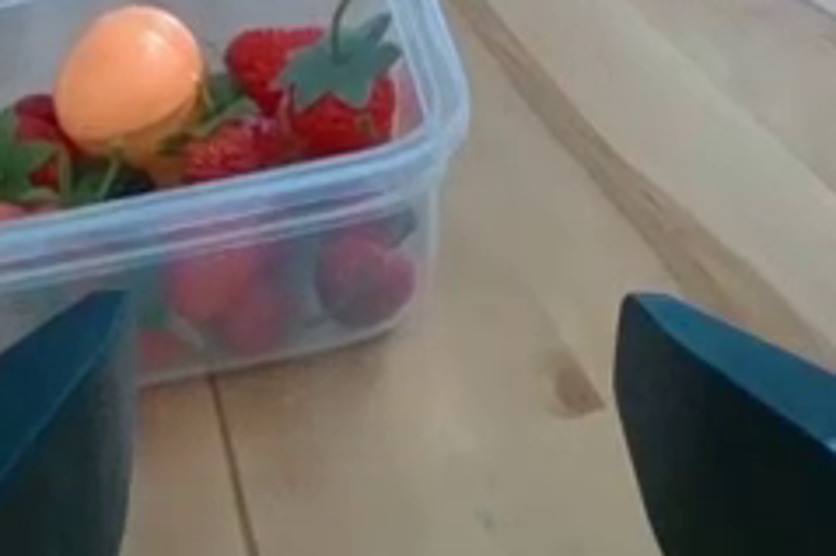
the pink-orange round fruit near (131, 75) range from camera	12 inches
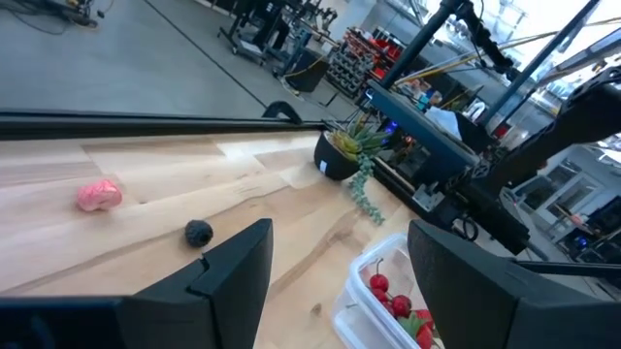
the dark berry near (199, 233) range from camera	11 inches
